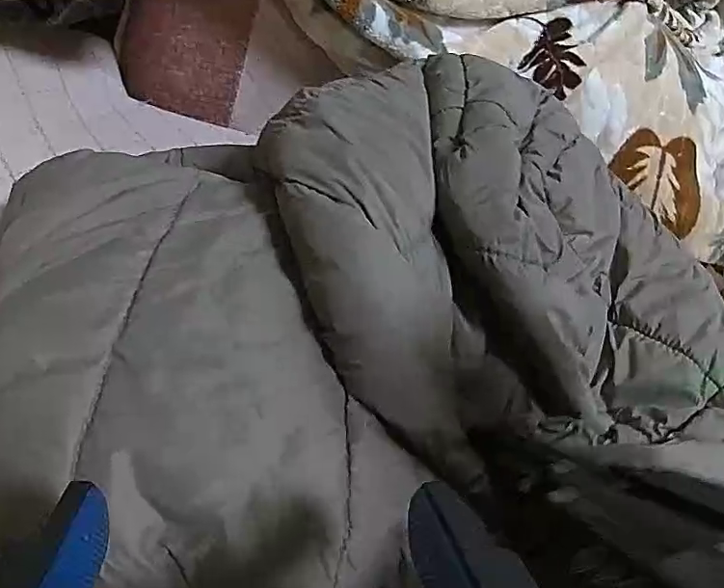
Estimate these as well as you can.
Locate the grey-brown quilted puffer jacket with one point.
227,370

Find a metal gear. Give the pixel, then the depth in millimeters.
I don't see any metal gear in this image.

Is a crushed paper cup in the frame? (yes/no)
No.

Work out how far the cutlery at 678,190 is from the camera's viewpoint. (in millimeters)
I can't spot any cutlery.

